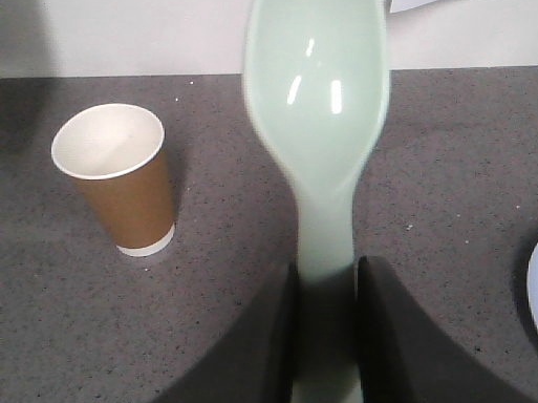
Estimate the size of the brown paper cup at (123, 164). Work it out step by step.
Actual span ~ 13.9 cm
Edges: (84, 111), (173, 230)
Span in the image = sqrt((173 - 84)**2 + (230 - 111)**2) = 149 px
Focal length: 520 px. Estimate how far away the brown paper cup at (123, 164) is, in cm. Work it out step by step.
Depth = focal length * actual span / span in the image = 520 * 13.9 / 149 = 48.5 cm
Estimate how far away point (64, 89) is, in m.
0.678
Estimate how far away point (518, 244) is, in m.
0.522
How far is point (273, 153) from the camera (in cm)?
13.2
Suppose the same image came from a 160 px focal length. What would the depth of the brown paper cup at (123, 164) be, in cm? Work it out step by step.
Depth = focal length * actual span / span in the image = 160 * 13.9 / 149 = 14.9 cm
